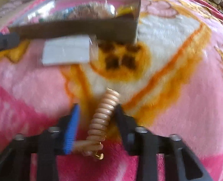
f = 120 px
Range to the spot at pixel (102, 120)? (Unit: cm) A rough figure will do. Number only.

11

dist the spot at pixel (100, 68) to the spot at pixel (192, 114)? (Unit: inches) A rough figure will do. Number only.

5

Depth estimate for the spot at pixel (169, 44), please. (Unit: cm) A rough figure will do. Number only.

17

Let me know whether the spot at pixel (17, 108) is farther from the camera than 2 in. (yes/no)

yes

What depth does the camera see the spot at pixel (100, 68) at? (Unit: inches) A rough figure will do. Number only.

6

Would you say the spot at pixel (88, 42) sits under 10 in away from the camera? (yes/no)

yes

